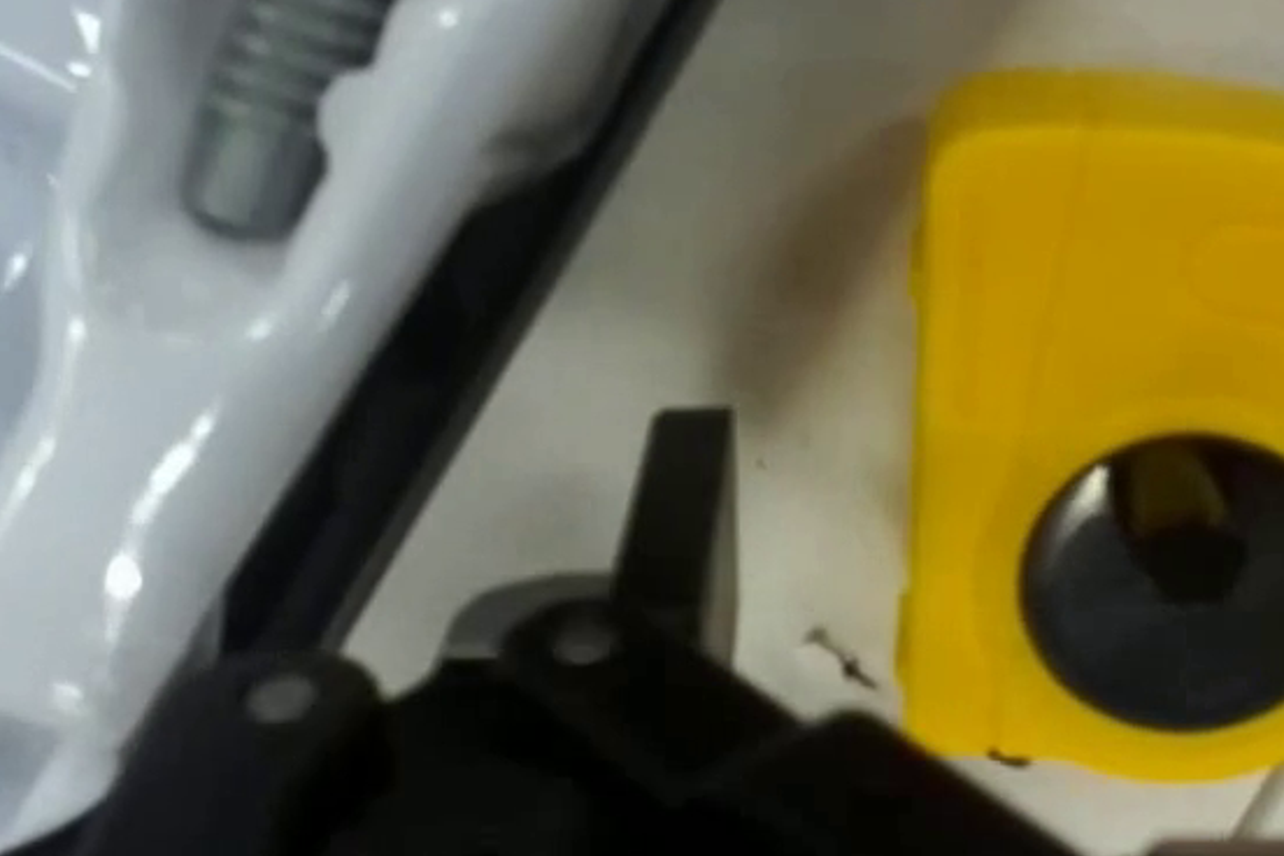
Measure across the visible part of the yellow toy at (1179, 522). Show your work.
True size ≈ 6.4 cm
Edge pixels: (1169, 778), (1198, 84)
Size in pixels = √((1198 - 1169)² + (778 - 84)²) = 695 px
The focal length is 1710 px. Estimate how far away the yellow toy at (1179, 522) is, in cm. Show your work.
Distance = focal length · true size / size in pixels = 1710 · 6.4 / 695 = 15.7 cm
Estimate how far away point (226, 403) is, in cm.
12.4
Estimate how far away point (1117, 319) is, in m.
0.145
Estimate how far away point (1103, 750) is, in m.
0.158
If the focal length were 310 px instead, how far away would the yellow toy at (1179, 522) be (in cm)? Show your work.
Distance = focal length · true size / size in pixels = 310 · 6.4 / 695 = 2.9 cm
